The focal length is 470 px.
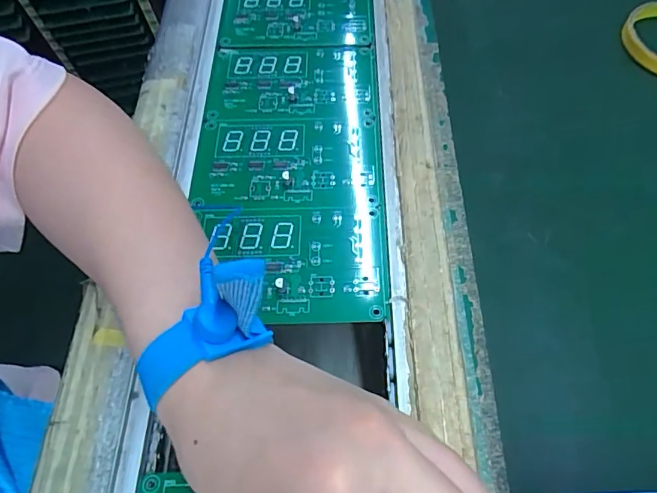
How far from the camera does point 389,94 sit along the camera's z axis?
347mm

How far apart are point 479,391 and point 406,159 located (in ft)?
0.51

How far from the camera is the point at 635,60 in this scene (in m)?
0.34

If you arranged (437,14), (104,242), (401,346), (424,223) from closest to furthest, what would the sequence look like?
(104,242), (401,346), (424,223), (437,14)

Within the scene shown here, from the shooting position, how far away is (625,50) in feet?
1.15

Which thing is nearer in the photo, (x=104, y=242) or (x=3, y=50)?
(x=104, y=242)

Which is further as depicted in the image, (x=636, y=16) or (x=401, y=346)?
(x=636, y=16)

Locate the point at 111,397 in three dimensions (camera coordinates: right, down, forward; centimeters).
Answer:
(-10.9, 7.6, 24.3)

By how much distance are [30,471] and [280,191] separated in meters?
0.26

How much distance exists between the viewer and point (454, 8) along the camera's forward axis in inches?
15.41

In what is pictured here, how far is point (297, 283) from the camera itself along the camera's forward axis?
0.28 metres

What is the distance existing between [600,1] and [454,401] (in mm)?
363

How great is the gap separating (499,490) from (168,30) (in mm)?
399

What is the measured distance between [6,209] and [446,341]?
251mm

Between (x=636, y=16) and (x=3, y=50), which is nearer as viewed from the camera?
(x=3, y=50)

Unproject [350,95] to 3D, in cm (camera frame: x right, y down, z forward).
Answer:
(1.7, -11.6, 36.0)

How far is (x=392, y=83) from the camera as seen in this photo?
0.35 m

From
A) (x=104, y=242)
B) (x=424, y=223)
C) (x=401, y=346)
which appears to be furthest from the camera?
(x=424, y=223)

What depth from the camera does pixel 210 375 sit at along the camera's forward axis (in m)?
0.18

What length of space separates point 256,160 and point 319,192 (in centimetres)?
5.2

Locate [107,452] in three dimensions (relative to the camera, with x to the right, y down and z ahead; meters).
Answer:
(-0.106, 0.099, 0.232)

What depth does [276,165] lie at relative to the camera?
0.33 m

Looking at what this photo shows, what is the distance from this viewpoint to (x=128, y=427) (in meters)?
0.24
